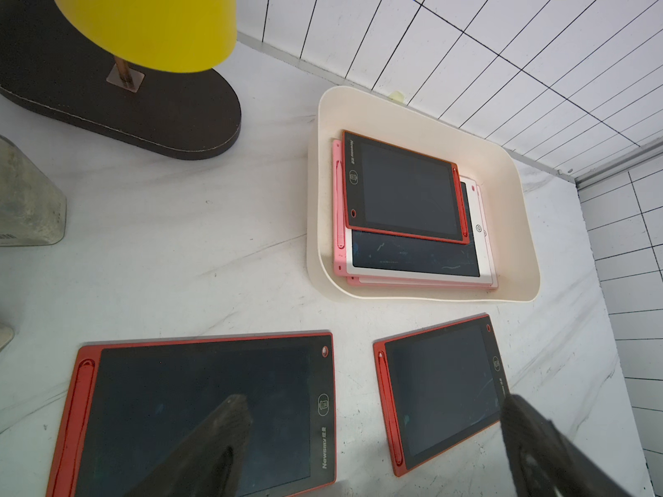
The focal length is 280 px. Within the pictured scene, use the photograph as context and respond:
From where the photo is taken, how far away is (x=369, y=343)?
0.353 m

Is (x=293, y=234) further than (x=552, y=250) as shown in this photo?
No

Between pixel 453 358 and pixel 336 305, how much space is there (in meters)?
0.191

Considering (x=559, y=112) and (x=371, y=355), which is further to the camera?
(x=559, y=112)

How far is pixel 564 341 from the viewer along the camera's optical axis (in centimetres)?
49.1

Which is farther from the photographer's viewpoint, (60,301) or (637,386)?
(637,386)

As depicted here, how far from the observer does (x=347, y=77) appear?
0.482 metres

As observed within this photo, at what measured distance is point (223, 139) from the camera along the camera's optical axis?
0.340 meters

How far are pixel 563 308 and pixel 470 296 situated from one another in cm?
26.6

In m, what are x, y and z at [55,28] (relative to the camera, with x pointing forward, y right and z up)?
(0.309, -0.263, 0.200)

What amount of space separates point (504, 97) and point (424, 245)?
33.5cm

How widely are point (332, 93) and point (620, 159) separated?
0.780 meters

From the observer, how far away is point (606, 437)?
464 mm

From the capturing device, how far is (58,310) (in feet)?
0.873

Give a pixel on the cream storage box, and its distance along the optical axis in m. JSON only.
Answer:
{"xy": [511, 186], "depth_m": 0.454}

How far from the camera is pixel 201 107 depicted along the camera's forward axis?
13.45 inches

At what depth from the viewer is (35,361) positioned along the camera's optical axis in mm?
253

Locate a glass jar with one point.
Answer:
[4,194]

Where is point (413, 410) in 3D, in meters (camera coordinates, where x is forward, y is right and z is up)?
(0.342, 0.105, -0.192)
